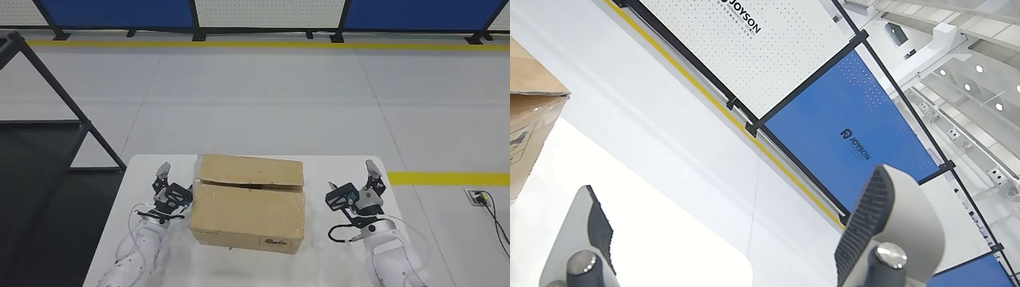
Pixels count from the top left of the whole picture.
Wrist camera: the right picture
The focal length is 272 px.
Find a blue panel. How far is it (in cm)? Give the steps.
Pixel: (858, 129)
Endpoints: (808, 177), (898, 110)
Span in the image = √((898 − 808)² + (177 − 110)²) = 112 px
Actual span ≈ 99.3 cm
Distance from the camera = focal length × actual span ÷ span in the image = 272 × 99.3 ÷ 112 = 241.2 cm
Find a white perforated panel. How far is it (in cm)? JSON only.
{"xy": [740, 0], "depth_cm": 170.6}
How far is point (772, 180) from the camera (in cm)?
218.2
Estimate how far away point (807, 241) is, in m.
2.037
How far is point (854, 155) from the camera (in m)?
2.494
